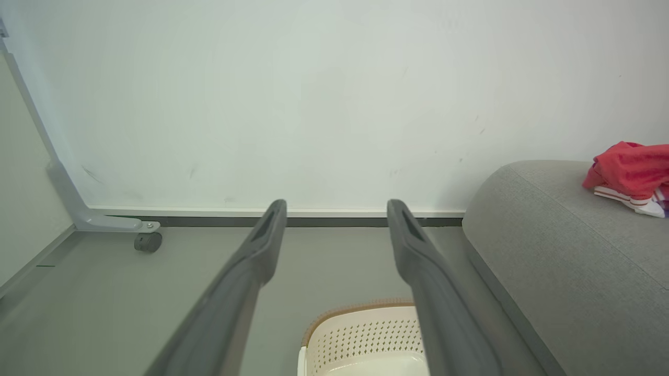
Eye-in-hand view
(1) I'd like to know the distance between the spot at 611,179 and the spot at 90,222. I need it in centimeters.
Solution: Best guess: 113.0 centimeters.
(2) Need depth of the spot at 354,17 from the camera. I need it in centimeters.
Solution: Close to 52.2 centimeters.
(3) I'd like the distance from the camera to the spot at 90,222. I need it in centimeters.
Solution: Roughly 62.7 centimeters.
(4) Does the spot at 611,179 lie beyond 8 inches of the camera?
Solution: Yep.
